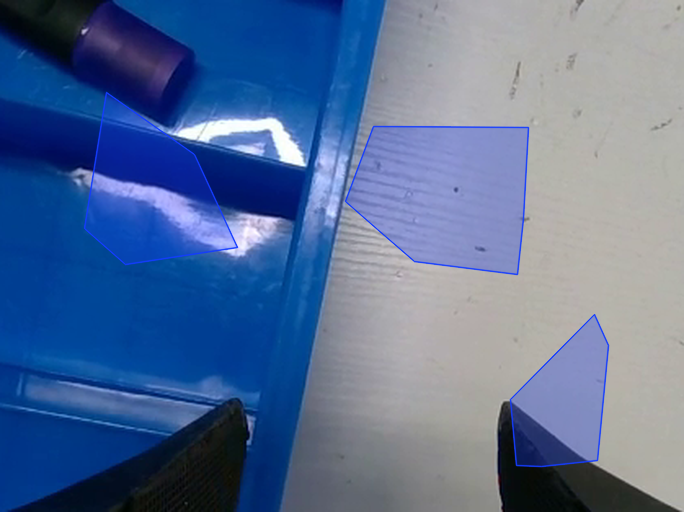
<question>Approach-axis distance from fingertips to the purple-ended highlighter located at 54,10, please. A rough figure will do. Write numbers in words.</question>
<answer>Thirteen centimetres</answer>
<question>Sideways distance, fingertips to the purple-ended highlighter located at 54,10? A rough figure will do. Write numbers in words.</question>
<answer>Eleven centimetres left</answer>
